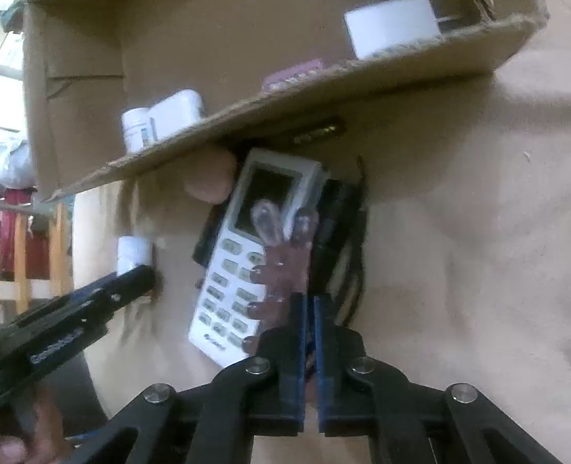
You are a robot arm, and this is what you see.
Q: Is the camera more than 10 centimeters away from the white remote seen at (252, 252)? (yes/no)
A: yes
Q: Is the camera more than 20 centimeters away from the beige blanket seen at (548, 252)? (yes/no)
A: no
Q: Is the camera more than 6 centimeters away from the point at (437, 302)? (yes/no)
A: yes
